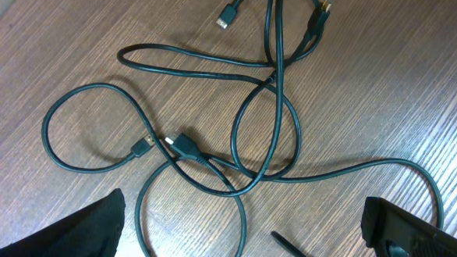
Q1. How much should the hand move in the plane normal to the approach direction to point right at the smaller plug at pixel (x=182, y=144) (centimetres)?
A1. left: 7.1 and down: 7.2

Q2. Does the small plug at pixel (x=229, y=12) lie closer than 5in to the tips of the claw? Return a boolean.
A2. false

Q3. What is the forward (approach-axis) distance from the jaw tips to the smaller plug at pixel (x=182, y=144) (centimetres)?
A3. 16.6

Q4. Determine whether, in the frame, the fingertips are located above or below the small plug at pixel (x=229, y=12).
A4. below

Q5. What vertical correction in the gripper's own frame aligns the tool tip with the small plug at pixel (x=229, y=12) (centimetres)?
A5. up: 5.8

